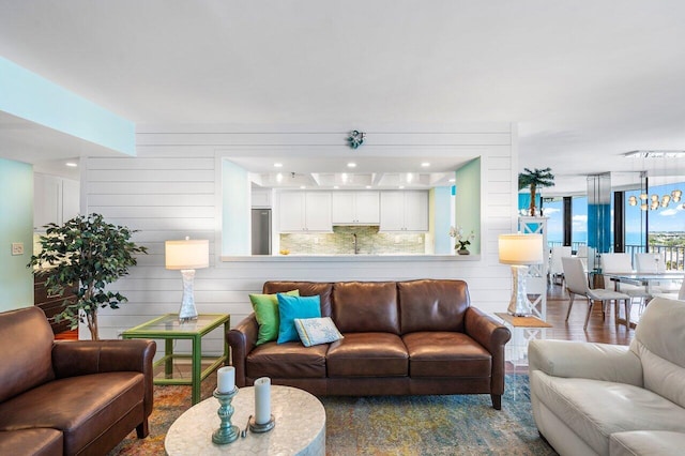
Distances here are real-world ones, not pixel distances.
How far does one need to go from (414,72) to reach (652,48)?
151 cm

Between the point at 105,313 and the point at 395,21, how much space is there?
3975 millimetres

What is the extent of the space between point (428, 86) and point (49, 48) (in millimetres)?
2658

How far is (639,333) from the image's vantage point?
2.22 metres

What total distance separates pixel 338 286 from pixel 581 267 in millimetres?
3902

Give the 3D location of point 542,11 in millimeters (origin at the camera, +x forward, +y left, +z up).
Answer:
(1781, -1070, 1162)

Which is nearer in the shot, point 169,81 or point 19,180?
point 169,81

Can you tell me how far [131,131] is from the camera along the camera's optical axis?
3582 mm

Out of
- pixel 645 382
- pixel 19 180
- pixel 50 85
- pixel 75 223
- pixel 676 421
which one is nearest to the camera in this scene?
pixel 676 421

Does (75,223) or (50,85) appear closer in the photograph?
(50,85)

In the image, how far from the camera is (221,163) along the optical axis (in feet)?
12.0

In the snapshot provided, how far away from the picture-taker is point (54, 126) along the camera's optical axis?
266cm

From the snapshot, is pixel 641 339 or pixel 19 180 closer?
pixel 641 339

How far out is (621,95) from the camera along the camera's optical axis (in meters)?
2.93

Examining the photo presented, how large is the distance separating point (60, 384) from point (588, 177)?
8.98 m

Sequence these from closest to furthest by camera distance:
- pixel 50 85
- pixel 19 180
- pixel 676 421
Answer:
1. pixel 676 421
2. pixel 50 85
3. pixel 19 180

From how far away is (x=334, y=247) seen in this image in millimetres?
6738

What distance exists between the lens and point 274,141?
3.67m

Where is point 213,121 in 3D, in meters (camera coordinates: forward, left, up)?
(3.59, 1.39, 1.15)

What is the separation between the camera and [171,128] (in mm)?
3641

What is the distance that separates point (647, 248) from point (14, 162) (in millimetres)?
10397

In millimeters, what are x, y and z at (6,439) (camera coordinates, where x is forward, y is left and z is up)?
(1506, 1520, -958)

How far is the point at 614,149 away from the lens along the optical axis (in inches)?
191
